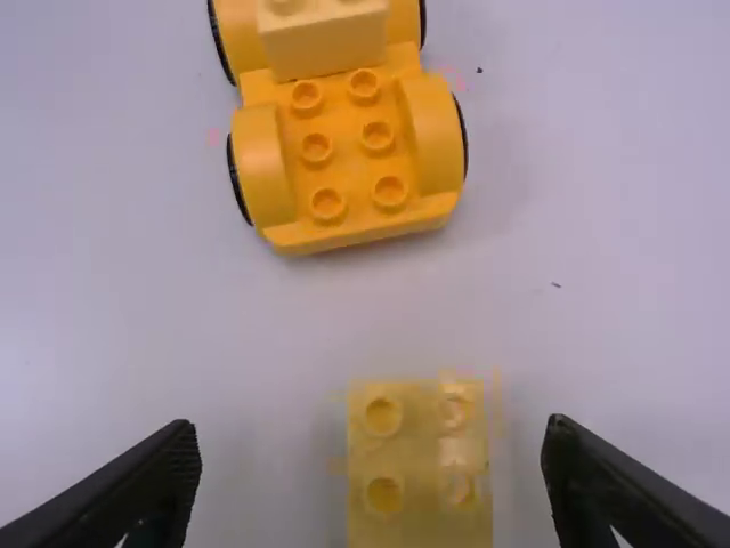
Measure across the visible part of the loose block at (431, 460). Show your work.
Physical span: about 3.0 cm
Opposite edges: (347, 460), (488, 460)
Span in the image = 488 - 347 = 141 px
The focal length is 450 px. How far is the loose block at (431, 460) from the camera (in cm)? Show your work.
Depth = focal length * physical span / span in the image = 450 * 3.0 / 141 = 9.6 cm
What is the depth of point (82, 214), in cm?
13.7
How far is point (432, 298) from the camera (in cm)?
12.8
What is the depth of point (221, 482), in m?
0.117
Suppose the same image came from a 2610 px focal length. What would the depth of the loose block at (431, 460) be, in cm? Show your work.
Depth = focal length * physical span / span in the image = 2610 * 3.0 / 141 = 55.5 cm
